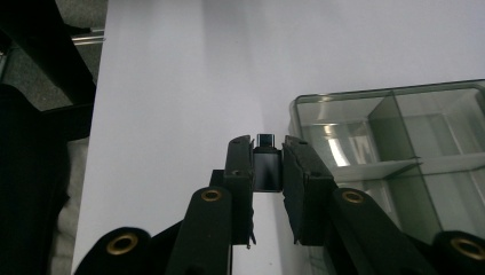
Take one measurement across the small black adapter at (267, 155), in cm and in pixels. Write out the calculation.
Actual span ≈ 2.1 cm
Edges: (267, 134), (267, 191)
Apparent span = 191 - 134 = 57 px
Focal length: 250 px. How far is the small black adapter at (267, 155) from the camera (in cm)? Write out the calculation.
Distance = focal length * actual span / apparent span = 250 * 2.1 / 57 = 9.2 cm
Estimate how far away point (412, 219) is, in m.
0.15
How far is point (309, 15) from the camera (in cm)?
24.3
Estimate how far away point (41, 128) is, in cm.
25.7
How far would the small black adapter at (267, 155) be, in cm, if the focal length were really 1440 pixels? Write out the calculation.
Distance = focal length * actual span / apparent span = 1440 * 2.1 / 57 = 53.1 cm
